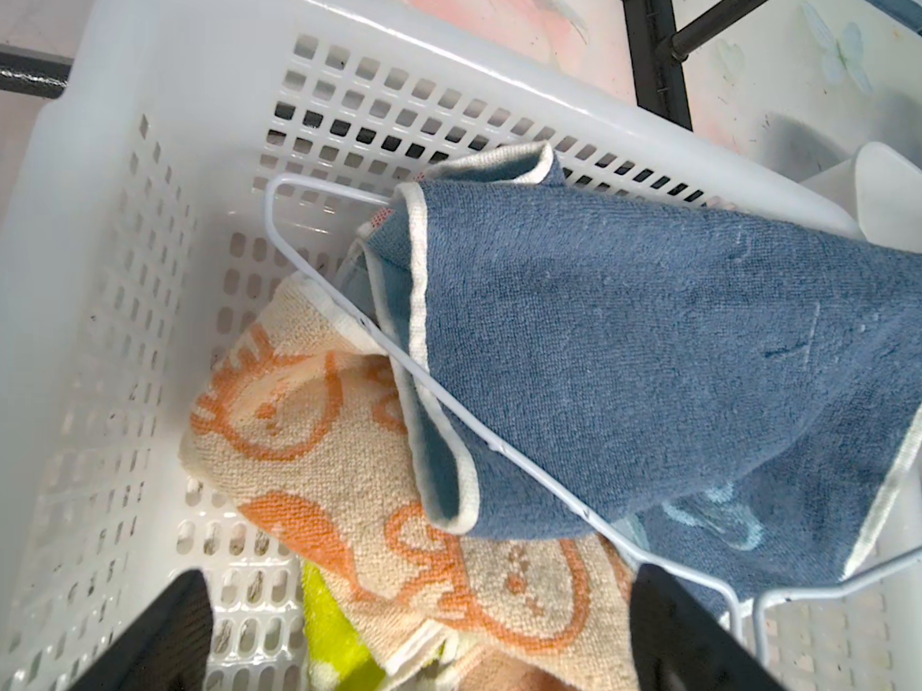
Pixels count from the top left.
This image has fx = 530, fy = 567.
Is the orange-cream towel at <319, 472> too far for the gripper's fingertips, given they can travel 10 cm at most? no
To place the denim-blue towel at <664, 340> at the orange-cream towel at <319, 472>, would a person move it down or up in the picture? down
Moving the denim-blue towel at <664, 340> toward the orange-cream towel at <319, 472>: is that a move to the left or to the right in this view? left
